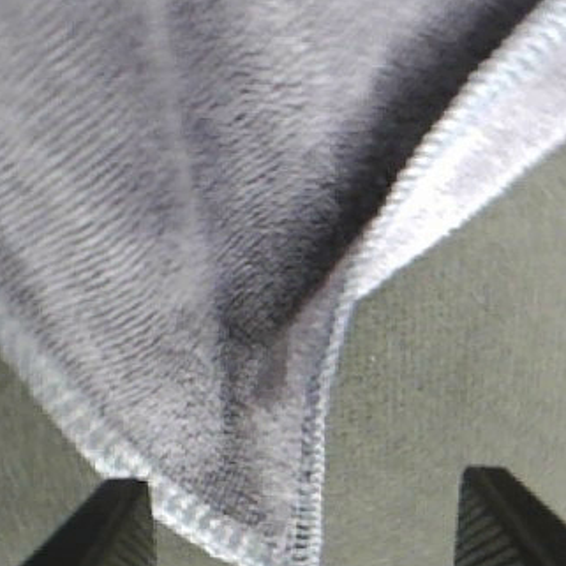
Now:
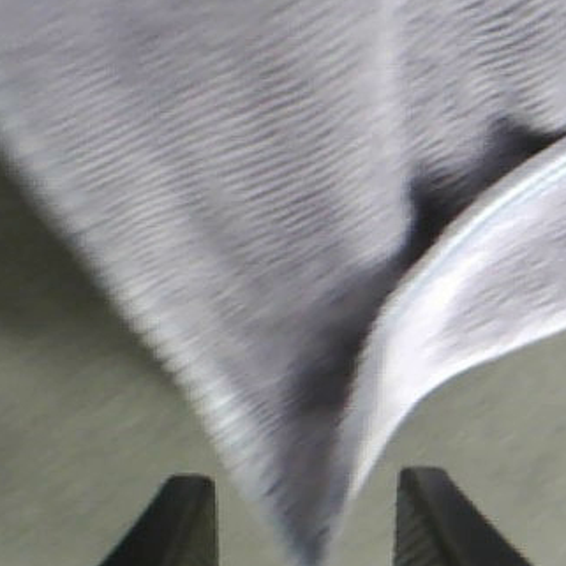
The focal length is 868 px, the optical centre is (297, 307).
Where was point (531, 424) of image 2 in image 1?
[442, 330]
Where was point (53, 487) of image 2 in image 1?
out of view
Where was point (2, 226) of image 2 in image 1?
out of view
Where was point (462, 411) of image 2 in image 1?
[370, 329]
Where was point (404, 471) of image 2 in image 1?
on the gripper
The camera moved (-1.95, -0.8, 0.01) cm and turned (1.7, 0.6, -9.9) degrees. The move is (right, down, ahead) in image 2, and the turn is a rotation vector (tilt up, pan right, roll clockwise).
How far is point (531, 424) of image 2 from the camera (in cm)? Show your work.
Match in image 1: (442, 330)
Lens distortion: small
Corrected for the turn = (442, 330) rotated by (-1.7, -0.6, 9.9) degrees = (425, 379)
Disparity in x = 425 - 531 = -106 px
Pixels from centre = 425 - 297 = 128 px
Depth = (focal length * move right - pixels from centre * move ahead) / disparity = (868 * (-1.95) - 128 * 0.01) / (-106) = (-1692.6 - 1.28) / (-106) = -1693.88 / (-106) = 16.0 cm
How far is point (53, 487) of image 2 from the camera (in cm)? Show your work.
Match in image 1: out of view, so can't triangulate
Depth by eye ≈ 15.8 cm
